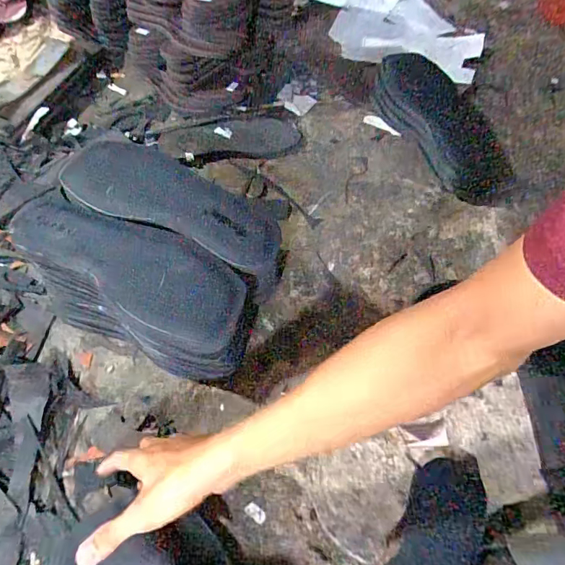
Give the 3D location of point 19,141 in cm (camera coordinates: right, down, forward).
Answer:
(-43.7, -23.4, 65.7)

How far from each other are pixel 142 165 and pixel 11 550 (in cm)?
52.1

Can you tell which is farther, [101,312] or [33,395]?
[101,312]

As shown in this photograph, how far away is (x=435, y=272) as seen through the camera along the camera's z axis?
0.64 meters

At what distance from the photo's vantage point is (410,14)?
0.89 meters

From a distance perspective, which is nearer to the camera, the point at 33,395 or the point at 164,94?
the point at 33,395

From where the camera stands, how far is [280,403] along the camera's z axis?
376mm

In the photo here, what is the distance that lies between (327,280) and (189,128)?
0.35 m

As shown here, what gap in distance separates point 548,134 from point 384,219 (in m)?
0.30

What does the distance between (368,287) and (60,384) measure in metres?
0.42

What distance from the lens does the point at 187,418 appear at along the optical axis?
0.52 metres

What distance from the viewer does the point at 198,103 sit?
716 millimetres

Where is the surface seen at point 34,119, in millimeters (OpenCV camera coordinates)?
(-413, -272, 658)

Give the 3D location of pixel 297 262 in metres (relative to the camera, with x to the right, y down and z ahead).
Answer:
(0.018, -0.031, 0.626)

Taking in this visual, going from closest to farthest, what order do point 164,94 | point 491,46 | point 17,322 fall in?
point 17,322 → point 164,94 → point 491,46

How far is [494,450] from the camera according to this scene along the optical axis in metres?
0.55

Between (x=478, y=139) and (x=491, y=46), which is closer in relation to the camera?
(x=478, y=139)

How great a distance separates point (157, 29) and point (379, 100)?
0.40 meters

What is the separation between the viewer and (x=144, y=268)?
0.56 metres

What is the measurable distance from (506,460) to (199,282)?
0.41 metres

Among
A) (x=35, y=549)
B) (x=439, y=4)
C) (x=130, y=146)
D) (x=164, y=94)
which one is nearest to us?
(x=35, y=549)

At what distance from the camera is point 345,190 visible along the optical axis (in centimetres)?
68.9

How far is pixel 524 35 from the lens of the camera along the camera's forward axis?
32.66 inches
